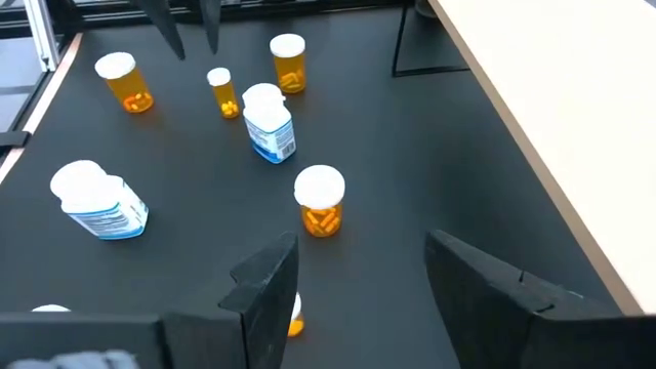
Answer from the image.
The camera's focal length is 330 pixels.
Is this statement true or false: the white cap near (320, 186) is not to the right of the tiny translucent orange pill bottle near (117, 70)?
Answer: False
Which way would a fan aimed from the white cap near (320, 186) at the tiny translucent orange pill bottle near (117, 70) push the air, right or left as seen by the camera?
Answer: Left
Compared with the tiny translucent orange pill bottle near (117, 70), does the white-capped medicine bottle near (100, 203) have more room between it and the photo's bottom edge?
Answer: No
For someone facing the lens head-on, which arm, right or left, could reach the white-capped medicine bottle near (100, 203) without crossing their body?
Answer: Right
